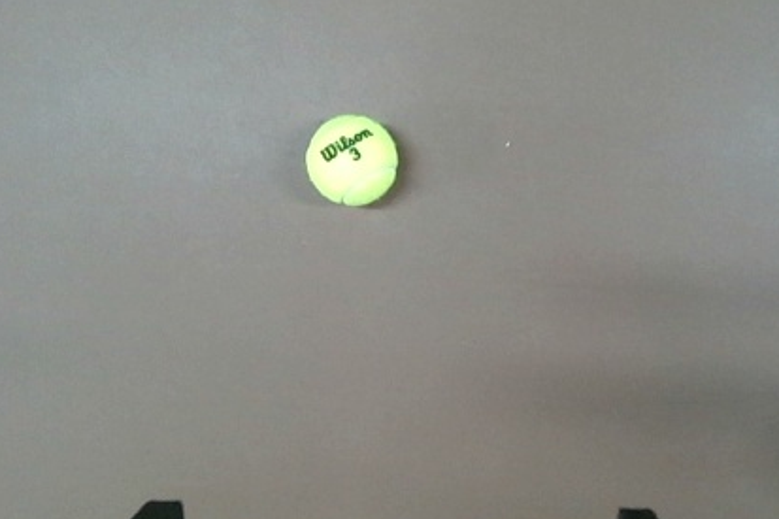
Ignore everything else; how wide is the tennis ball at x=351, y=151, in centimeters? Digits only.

6.7

